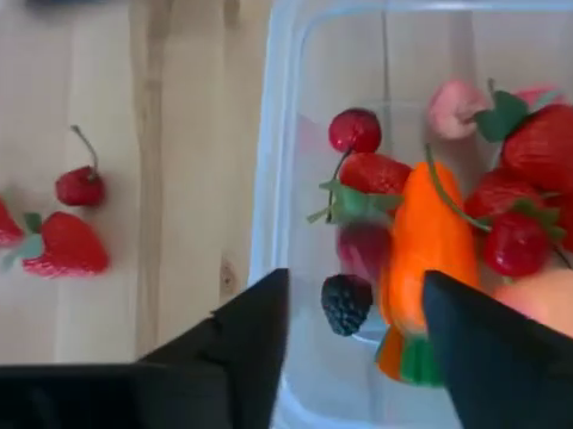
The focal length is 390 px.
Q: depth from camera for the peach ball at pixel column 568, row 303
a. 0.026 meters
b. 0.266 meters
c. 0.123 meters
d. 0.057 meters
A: c
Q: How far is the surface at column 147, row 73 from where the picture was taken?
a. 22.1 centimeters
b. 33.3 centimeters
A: a
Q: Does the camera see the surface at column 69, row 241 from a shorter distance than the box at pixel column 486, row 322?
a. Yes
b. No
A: b
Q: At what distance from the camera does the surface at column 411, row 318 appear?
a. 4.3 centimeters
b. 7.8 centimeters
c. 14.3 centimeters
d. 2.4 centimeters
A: c
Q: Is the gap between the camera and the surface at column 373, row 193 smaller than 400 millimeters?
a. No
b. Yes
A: b
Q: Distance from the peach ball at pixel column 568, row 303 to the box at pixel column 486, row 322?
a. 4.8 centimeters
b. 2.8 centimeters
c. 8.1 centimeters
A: c
